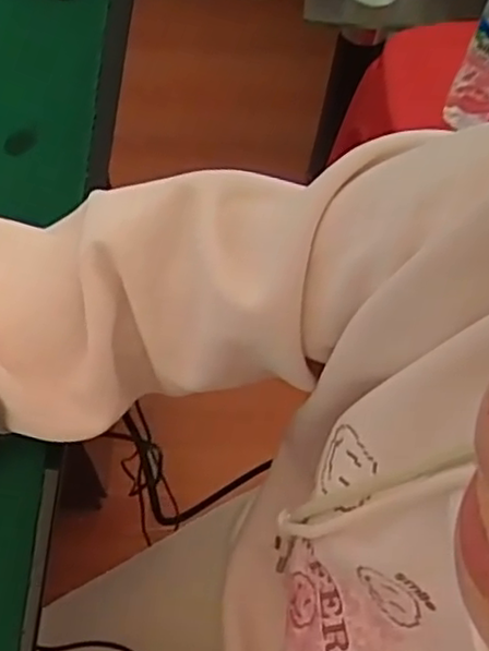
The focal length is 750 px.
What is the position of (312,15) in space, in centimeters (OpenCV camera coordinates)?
(9.3, -42.8, 105.5)

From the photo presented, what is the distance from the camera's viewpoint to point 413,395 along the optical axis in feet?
1.04

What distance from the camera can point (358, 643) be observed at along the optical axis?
35.1 cm

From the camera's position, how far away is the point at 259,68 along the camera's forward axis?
1.55 meters

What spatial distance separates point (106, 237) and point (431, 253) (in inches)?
6.68

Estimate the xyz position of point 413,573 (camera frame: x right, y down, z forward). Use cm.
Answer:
(6.8, 10.1, 30.8)

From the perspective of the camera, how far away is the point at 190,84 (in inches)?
60.38

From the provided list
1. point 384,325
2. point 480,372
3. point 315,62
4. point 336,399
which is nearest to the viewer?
point 480,372

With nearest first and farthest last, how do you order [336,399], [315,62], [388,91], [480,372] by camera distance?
[480,372] → [336,399] → [388,91] → [315,62]

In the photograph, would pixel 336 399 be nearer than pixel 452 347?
No

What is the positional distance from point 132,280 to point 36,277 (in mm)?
62

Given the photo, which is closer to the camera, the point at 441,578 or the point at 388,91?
the point at 441,578

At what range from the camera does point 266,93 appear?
1.57m

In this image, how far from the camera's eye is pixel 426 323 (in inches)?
12.16

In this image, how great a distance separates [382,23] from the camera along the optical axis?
1127 millimetres

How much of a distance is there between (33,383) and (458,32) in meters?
0.82

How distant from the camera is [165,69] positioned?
1.51 metres

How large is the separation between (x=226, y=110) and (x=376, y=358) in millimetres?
1329

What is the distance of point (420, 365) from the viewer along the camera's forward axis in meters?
0.31

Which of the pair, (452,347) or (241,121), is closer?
(452,347)

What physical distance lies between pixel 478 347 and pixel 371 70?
84.6 centimetres

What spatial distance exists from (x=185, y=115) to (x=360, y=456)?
4.341ft

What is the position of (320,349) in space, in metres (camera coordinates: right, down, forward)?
(0.038, 0.012, 0.380)
